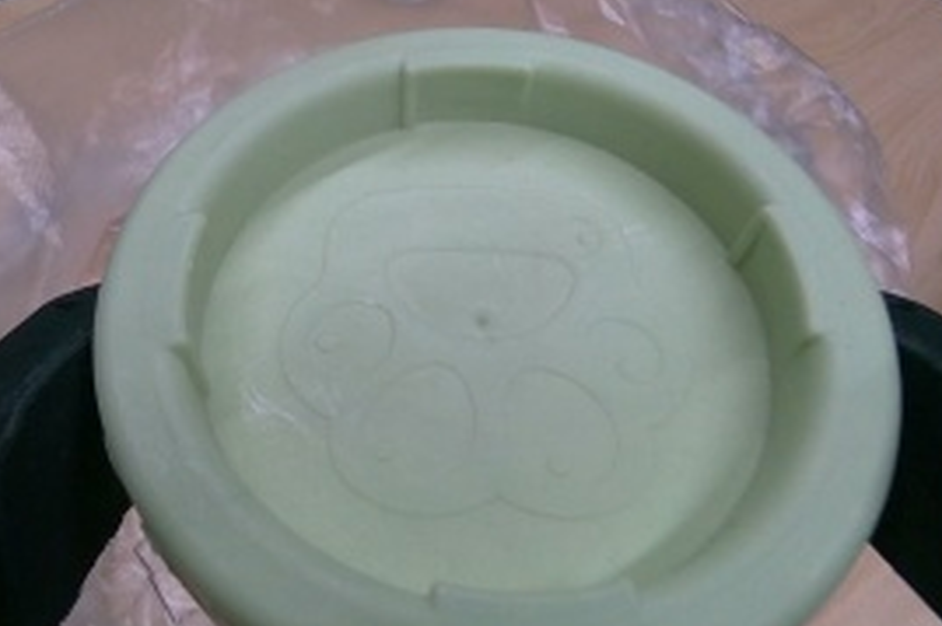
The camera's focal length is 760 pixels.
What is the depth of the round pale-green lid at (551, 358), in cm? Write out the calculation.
True size ≈ 7.6 cm
Edge pixels: (96, 358), (891, 358)
Size in pixels = 891 - 96 = 795 px
Depth = focal length * true size / size in pixels = 760 * 7.6 / 795 = 7.3 cm
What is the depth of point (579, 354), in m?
0.080
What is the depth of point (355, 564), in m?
0.069
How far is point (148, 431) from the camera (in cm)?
6.8
